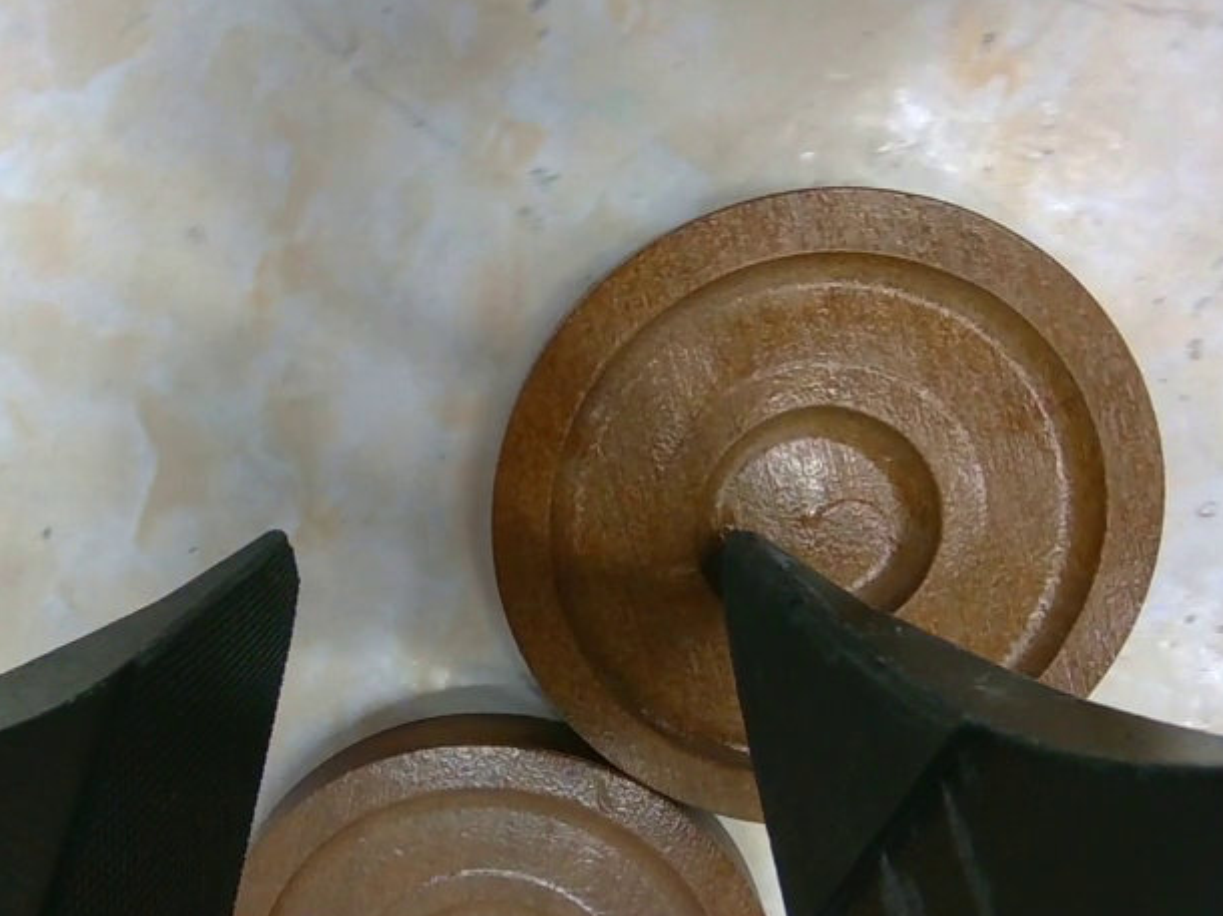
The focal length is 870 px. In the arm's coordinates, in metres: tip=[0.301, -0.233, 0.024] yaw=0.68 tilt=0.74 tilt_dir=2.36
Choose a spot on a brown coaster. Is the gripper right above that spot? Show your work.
Brown coaster: at (839, 381)
Spot straight below the gripper: (508, 552)
Error right in the picture ~ 0.055 m
Error up in the picture ~ 0.030 m
Picture right, in the arm's axes = (cos(yaw), sin(yaw)) = (cos(0.68), sin(0.68)) = (0.778, 0.629)
Picture up, in the arm's axes = (-sin(yaw), cos(yaw)) = (-0.629, 0.778)
Move = error right * picture right + error up * picture up = 0.055 * (0.778, 0.629) + 0.030 * (-0.629, 0.778) = (0.024, 0.058) m
Goal = tip + move = (0.301, -0.233) + (0.024, 0.058) = (0.325, -0.175) m
Distance to move = sqrt(0.024**2 + 0.058**2) = 0.063 m
Lined up (within 0.02 m)? 0.063 >= 0.02, so no
